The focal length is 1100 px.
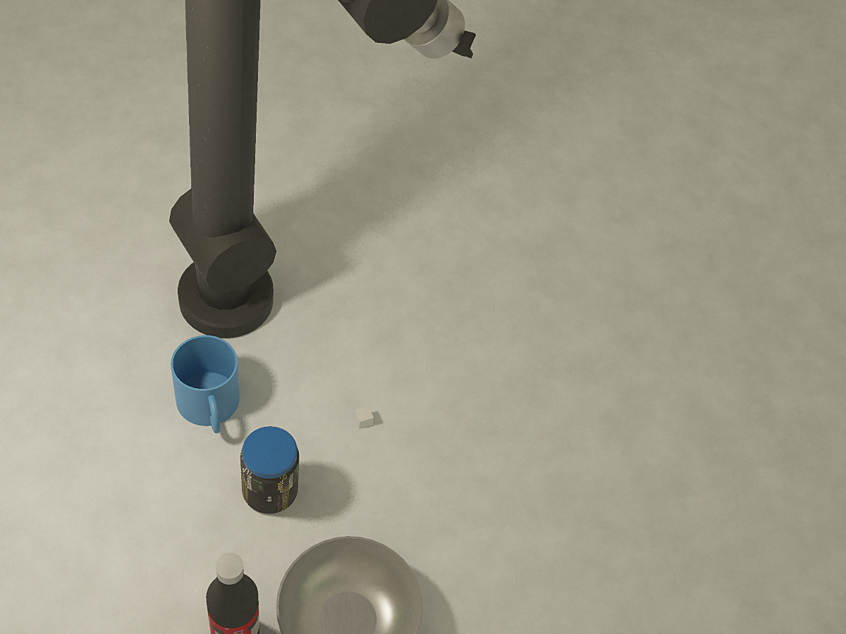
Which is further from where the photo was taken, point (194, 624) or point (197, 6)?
point (194, 624)

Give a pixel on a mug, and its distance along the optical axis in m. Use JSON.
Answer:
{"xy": [206, 372], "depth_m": 1.594}

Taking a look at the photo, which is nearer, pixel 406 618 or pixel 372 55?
pixel 406 618

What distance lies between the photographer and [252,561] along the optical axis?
144.4cm

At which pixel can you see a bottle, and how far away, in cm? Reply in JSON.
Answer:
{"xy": [233, 599], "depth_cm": 123.4}

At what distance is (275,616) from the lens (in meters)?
1.406

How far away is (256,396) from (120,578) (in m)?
0.319

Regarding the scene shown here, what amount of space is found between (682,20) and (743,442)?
37.36 inches

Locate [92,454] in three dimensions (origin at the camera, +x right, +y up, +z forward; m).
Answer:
(-0.454, -0.189, 1.505)

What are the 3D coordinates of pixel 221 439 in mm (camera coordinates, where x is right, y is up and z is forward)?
(-283, -172, 1540)

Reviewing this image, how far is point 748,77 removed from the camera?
82.82 inches

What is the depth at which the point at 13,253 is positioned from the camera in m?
1.680

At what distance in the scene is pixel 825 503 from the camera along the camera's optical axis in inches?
62.59

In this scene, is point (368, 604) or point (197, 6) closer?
point (197, 6)

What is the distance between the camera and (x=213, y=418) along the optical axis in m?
1.476

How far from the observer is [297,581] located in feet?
4.611

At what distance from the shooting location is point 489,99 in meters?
1.990

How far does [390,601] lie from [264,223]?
2.169ft

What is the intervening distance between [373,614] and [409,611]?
0.170 ft
